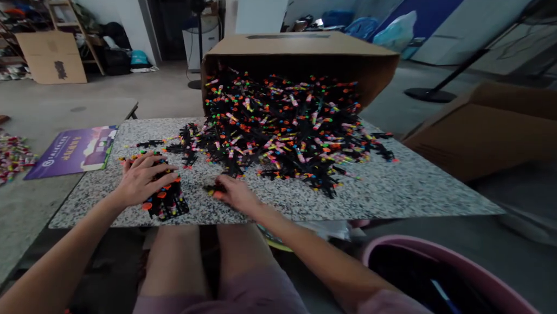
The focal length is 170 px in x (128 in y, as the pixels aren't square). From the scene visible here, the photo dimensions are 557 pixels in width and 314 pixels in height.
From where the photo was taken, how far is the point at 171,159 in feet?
1.61

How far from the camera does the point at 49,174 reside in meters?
0.31

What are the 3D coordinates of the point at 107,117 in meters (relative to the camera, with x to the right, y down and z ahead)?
(-0.785, -0.243, 0.557)

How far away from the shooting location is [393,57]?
59.3 centimetres

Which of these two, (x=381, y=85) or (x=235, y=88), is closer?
(x=235, y=88)

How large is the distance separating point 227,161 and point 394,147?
0.63 metres

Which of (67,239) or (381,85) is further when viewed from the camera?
(381,85)

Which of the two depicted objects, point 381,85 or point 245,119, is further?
point 381,85

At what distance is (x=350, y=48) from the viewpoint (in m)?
0.60

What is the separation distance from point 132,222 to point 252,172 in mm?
366

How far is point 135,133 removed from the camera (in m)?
0.54

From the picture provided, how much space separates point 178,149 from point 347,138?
58.8 cm

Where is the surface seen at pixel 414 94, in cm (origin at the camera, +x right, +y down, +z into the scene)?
(155.5, -105.3, 287.7)

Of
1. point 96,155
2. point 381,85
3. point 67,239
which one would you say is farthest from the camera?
point 381,85

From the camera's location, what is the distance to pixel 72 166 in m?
0.35

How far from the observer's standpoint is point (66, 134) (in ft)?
1.39

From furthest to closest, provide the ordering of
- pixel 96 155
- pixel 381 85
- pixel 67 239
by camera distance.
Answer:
pixel 381 85
pixel 96 155
pixel 67 239

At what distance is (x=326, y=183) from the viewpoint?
1.911ft

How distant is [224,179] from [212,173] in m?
0.13

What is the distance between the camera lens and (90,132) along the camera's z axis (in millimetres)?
460

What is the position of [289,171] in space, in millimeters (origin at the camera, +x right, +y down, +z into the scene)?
(23, 54, 549)

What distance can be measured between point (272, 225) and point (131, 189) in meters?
0.28

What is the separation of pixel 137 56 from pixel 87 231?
330.4 cm
